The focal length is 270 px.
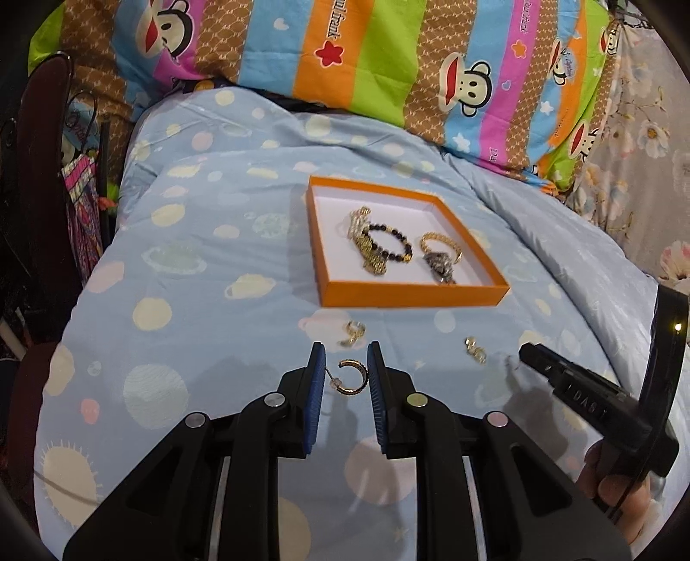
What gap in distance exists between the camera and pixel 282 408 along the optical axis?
0.07 meters

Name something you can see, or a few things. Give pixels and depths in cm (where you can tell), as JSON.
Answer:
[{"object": "dark chair", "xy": [39, 173]}, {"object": "gold chain bracelet", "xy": [440, 244]}, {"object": "gold hoop earring", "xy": [352, 376]}, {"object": "black bead bracelet", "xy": [390, 246]}, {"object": "orange tray", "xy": [414, 298], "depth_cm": 23.1}, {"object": "striped cartoon-monkey pillow", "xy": [388, 56], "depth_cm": 45.1}]

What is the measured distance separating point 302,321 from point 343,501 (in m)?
0.14

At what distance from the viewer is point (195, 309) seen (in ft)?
0.61

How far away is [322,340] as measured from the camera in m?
0.20

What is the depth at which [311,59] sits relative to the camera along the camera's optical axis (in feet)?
1.39

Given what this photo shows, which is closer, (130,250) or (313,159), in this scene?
(130,250)

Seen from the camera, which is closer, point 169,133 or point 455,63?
point 169,133

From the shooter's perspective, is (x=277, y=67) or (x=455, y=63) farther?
(x=455, y=63)

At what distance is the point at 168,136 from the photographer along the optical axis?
0.41 meters

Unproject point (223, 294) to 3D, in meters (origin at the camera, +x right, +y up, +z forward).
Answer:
(-0.100, -0.012, 0.204)

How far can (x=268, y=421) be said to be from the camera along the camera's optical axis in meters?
0.06

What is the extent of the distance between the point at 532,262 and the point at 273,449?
1.640 feet

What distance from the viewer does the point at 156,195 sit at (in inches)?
11.29

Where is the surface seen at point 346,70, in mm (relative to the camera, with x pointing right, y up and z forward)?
(3, 470, 461)

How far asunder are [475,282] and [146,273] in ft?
1.17

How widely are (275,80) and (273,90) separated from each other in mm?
27

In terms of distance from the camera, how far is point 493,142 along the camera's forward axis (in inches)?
26.43
